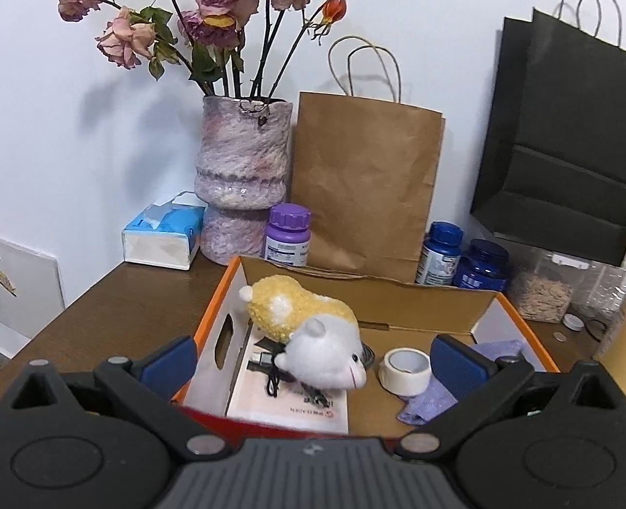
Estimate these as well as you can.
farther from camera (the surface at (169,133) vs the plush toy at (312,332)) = surface at (169,133)
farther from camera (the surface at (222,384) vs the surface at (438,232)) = surface at (438,232)
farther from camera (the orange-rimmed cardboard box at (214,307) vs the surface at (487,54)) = surface at (487,54)
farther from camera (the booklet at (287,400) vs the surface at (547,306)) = surface at (547,306)
